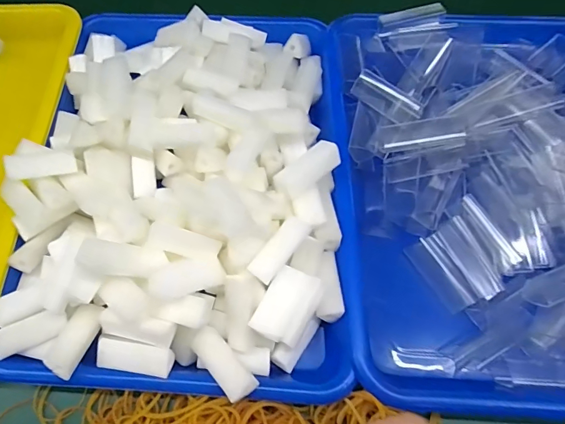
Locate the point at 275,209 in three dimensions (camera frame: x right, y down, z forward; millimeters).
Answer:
(-6, -2, 277)

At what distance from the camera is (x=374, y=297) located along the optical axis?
0.320 metres

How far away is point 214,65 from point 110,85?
10.2cm

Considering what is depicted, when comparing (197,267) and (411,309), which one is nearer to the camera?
(197,267)

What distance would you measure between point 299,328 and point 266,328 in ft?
0.068

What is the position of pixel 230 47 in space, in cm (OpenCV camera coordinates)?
(-4.5, -14.2, 35.4)

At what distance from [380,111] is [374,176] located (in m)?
0.053

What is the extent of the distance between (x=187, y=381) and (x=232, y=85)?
231mm

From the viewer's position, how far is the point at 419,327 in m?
0.311

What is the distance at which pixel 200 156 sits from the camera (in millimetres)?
282

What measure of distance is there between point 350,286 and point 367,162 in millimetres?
105

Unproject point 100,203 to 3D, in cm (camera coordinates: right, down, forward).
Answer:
(-12.2, -0.6, 26.2)

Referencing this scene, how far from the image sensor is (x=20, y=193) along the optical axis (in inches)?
10.25

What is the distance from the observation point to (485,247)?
31.8cm

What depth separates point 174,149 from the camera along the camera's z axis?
311 millimetres

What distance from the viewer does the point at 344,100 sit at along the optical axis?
0.361 meters

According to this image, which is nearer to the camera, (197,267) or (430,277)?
(197,267)

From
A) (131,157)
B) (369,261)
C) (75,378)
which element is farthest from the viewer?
(369,261)

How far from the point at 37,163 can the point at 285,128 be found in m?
0.180

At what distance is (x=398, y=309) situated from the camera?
0.317 m

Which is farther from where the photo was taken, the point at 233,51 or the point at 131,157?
the point at 233,51

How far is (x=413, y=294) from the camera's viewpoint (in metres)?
0.318

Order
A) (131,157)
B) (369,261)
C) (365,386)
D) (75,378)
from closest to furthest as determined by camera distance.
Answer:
(75,378), (365,386), (131,157), (369,261)
